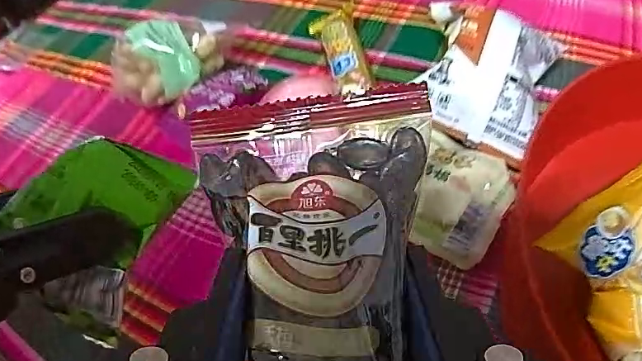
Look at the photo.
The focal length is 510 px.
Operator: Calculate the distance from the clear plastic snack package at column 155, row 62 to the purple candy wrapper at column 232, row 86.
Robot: 5.8 centimeters
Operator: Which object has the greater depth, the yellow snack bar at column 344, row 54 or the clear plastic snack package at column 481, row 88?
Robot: the yellow snack bar
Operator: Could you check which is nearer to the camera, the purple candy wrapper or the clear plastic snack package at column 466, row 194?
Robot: the clear plastic snack package
